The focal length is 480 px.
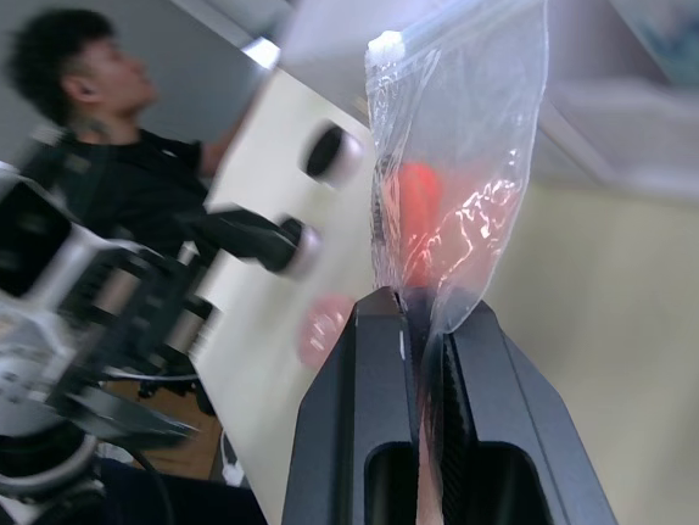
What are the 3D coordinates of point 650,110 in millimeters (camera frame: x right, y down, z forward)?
(105, -53, 162)

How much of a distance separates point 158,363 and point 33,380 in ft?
0.396

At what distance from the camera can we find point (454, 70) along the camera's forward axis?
0.091 metres

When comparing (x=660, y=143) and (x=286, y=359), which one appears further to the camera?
(x=286, y=359)

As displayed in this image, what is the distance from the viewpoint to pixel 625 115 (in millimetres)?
168

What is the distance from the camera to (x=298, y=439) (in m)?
0.062

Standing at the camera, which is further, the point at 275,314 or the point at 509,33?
the point at 275,314

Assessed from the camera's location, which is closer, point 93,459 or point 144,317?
point 144,317

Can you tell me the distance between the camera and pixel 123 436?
0.183 metres

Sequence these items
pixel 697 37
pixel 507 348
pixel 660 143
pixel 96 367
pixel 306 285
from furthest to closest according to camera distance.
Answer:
pixel 306 285 > pixel 96 367 > pixel 660 143 > pixel 697 37 > pixel 507 348

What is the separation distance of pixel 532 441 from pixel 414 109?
0.217ft

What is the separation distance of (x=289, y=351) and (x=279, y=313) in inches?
2.02

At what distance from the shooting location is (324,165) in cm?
44.6

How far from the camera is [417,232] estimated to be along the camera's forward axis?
0.088 m

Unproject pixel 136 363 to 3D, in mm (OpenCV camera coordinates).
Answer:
(-94, 45, 213)

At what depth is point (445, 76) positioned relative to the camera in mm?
92

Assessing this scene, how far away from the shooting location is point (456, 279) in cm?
8.0

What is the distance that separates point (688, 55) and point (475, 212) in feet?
0.373

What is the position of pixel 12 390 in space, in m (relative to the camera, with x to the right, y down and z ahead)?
(-0.194, 0.074, 0.279)

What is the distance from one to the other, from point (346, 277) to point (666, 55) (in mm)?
269

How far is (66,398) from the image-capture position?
0.629ft

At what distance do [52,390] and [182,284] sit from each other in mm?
67

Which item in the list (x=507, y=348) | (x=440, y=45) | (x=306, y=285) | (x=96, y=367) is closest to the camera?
(x=507, y=348)
